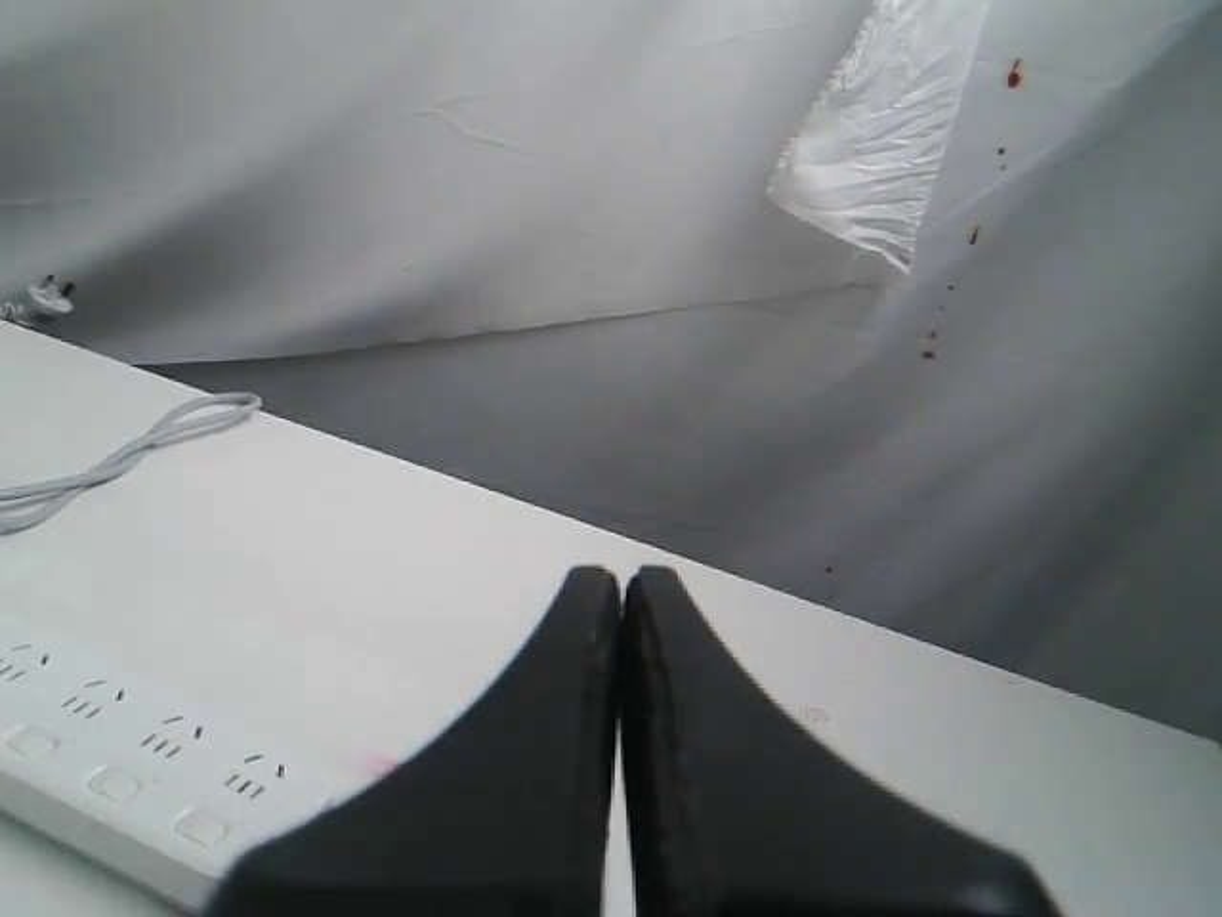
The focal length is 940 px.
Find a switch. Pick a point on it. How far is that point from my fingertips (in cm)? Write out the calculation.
Where the fingertips would meet: at (621, 684), depth ≈ 12.0 cm
Switch: at (201, 826), depth ≈ 37.1 cm
Forward = object depth - fingertip depth = 37.1 - 12.0 = 25.1 cm
Right of the fingertips ≈ -16.1 cm
Down from the fingertips ≈ 12.5 cm
Straight-line distance = √(forward² + right² + down²) = √(25.1² + (-16.1)² + 12.5²) = 32.3 cm
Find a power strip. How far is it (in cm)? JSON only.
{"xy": [163, 791], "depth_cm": 38.2}
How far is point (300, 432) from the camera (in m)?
0.748
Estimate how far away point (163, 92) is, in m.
0.929
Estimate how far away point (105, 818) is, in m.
0.366
